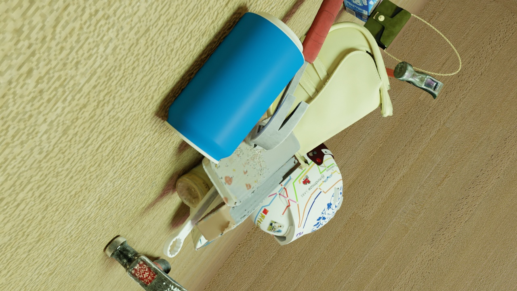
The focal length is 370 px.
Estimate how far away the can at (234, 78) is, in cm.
37.9
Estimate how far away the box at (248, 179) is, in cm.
54.9
